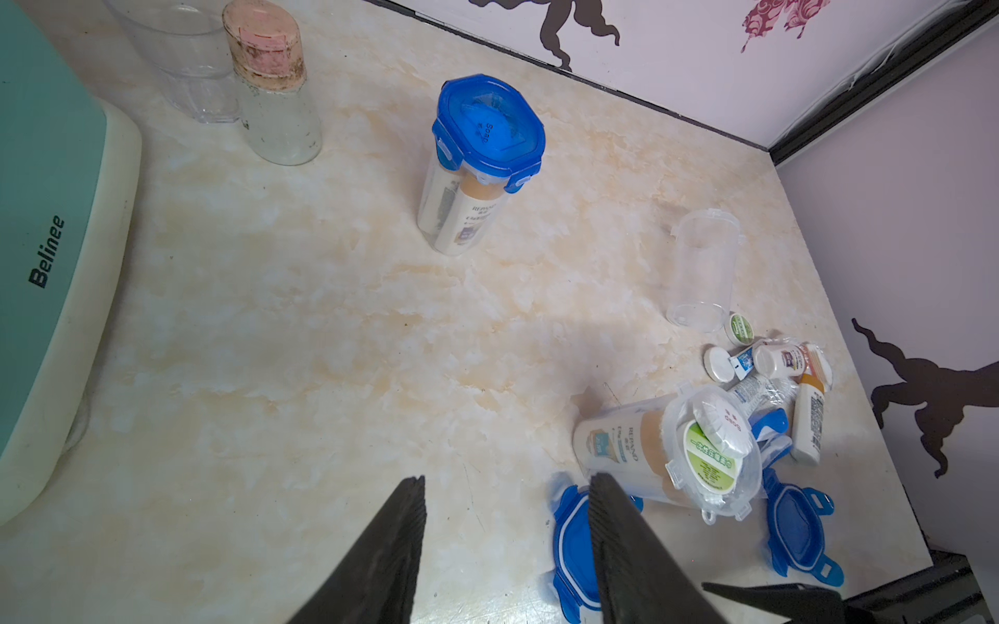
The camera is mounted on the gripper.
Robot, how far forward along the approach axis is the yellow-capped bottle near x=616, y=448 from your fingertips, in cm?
14.5 cm.
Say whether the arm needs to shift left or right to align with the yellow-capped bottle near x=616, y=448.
Right.
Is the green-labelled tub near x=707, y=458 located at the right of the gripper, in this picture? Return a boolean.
True
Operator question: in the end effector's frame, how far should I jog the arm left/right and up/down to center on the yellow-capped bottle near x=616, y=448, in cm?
Right 9.4 cm, then down 14.8 cm.
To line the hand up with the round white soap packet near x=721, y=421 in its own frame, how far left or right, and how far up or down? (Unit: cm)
Right 15.0 cm, then down 9.1 cm.
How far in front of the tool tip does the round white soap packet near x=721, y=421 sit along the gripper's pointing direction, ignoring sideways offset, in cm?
11.7 cm.
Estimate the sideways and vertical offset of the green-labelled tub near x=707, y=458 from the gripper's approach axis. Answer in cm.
Right 13.7 cm, then down 10.8 cm.
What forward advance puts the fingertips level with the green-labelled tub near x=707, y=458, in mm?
102 mm.
